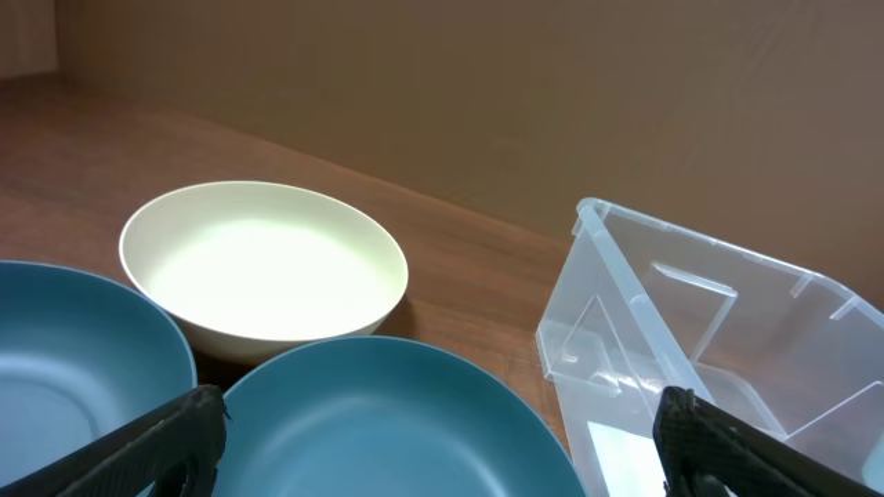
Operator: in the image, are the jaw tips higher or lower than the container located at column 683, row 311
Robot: Lower
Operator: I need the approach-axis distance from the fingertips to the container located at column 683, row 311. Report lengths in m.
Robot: 0.304 metres
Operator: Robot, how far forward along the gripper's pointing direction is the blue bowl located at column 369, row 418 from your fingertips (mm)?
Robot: 137 millimetres
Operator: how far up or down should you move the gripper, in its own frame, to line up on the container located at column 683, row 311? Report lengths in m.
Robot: 0.180 metres down
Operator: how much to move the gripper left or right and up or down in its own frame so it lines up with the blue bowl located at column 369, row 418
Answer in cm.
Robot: 4.6 centimetres to the left, 15.0 centimetres down
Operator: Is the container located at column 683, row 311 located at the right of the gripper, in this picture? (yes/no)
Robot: Yes
